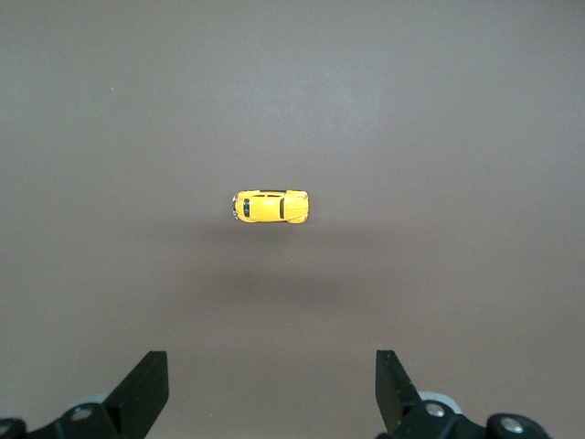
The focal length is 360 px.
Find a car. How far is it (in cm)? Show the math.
Pixel: (271, 207)
Edges: (233, 207), (309, 207)
Apparent span = 309 - 233 = 76 px
Real span: about 10.8 cm
Depth = focal length * real span / apparent span = 360 * 10.8 / 76 = 51.2 cm
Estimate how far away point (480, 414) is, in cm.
59.2
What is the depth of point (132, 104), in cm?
50.1
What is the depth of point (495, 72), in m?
0.488
